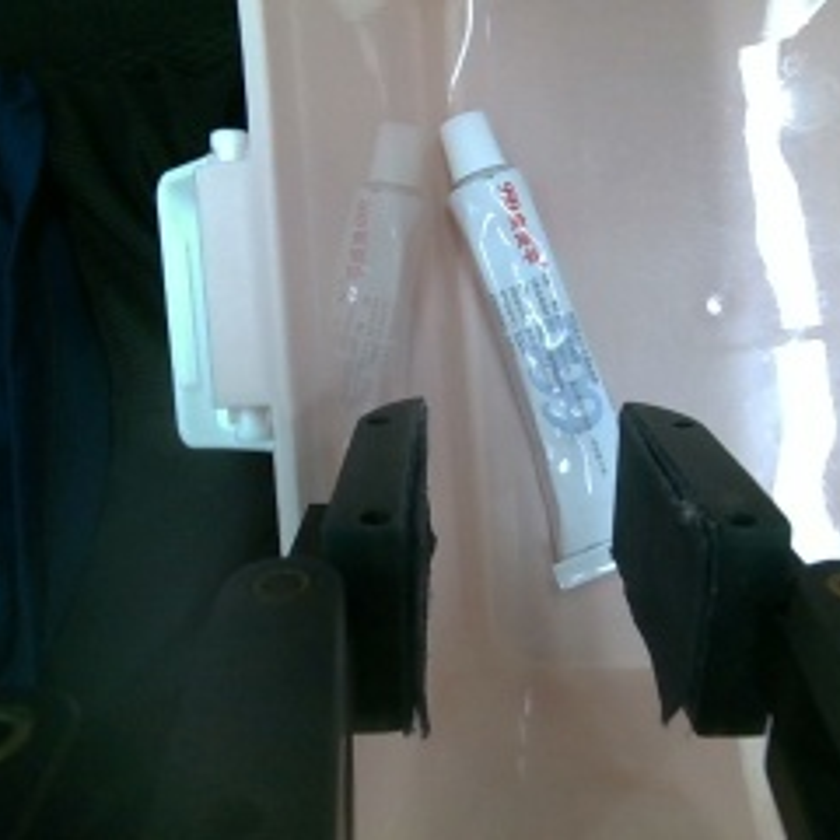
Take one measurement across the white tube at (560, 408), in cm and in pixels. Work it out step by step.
Real span ≈ 12.7 cm
Edges: (477, 112), (606, 570)
Apparent span = √((606 - 477)² + (570 - 112)²) = 476 px
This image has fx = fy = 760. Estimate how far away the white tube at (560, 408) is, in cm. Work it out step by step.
Depth = focal length · real span / apparent span = 760 · 12.7 / 476 = 20.3 cm
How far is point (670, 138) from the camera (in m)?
0.21
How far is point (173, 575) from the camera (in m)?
0.30
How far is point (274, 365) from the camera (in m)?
0.10
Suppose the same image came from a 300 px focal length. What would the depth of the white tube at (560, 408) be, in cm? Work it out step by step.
Depth = focal length · real span / apparent span = 300 · 12.7 / 476 = 8.0 cm
